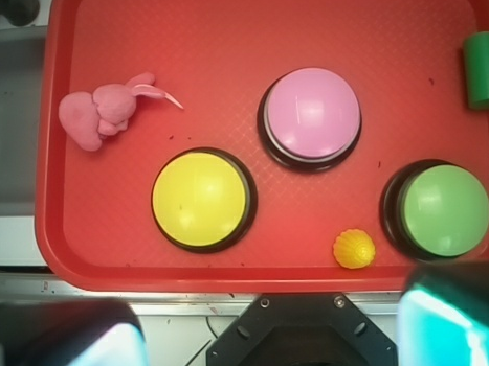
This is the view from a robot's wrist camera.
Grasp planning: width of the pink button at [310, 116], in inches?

3.1

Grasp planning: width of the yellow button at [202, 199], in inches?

3.1

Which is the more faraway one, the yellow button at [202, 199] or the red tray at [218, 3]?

red tray

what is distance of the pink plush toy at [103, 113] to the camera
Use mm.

266

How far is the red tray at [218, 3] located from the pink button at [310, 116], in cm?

14.0

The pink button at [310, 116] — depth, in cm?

27.2

